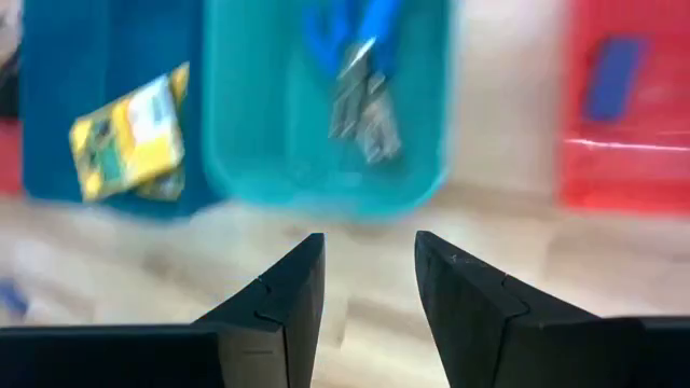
**Question:** For someone facing the lens head-on, which arm, left or right, could reach the blue eraser block at (617, 66) without crossing their body?
**Answer:** left

**Question:** Would the blue eraser block at (617, 66) get closer to the centre if the camera's view shifted left?
**Answer:** no

